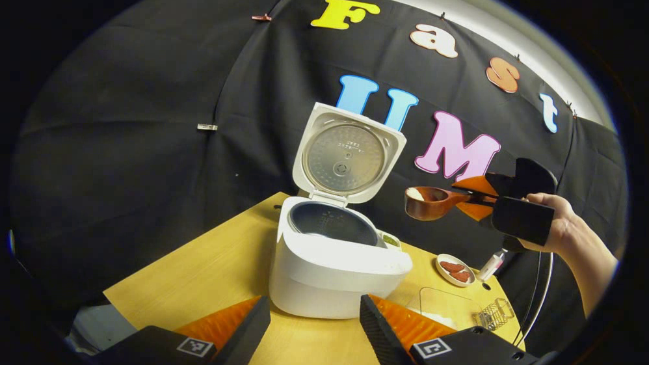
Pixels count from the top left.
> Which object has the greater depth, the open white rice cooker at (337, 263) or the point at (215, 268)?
The point at (215, 268).
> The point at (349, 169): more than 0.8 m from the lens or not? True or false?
False.
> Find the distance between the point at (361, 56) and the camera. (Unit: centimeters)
75.9 cm.
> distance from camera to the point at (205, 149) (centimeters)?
84.1 cm.
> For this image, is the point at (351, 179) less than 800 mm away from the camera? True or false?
True.
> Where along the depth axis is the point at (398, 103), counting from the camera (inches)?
30.9 in.
